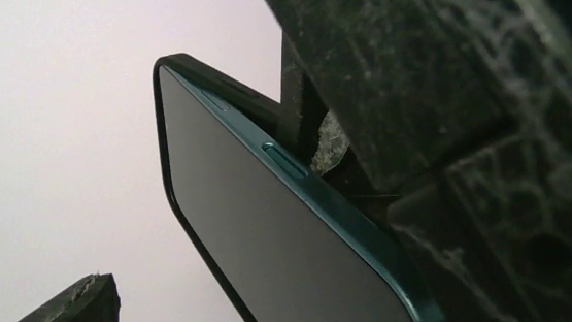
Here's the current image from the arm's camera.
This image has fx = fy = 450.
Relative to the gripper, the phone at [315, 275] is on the right.
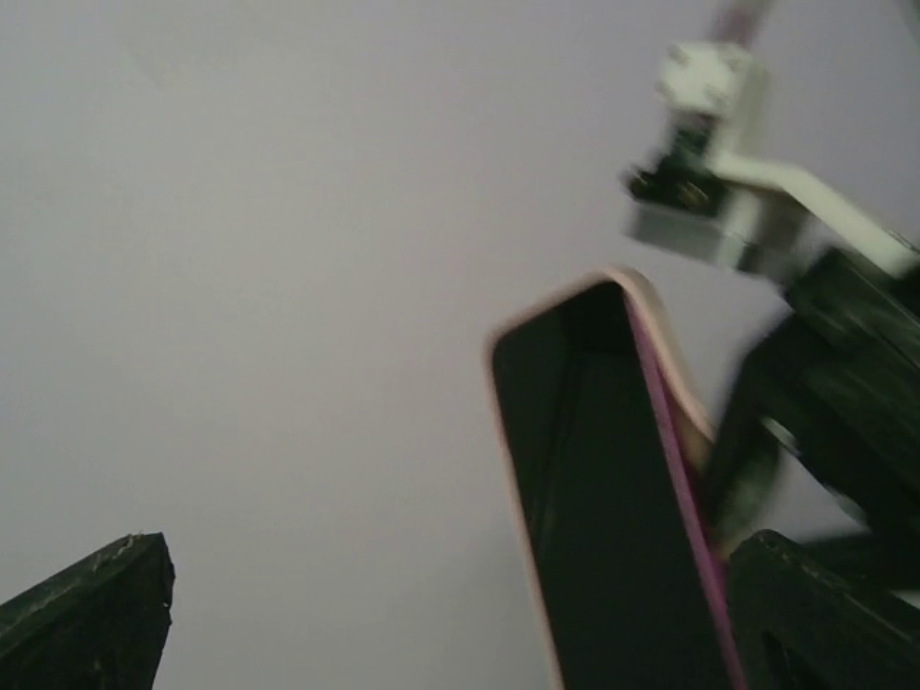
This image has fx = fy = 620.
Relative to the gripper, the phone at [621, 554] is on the right.
